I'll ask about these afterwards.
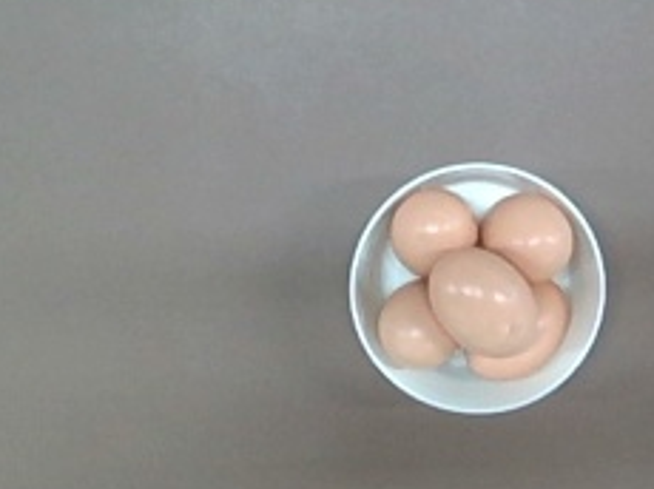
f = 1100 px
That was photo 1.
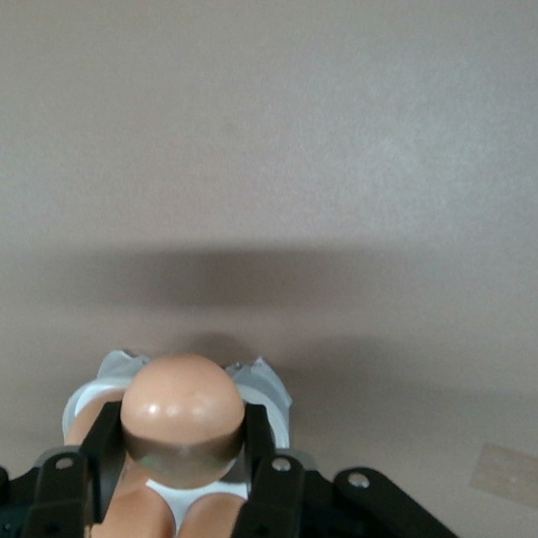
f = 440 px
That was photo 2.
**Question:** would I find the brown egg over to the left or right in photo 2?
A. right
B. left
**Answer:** B

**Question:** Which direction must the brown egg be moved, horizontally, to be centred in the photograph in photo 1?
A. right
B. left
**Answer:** B

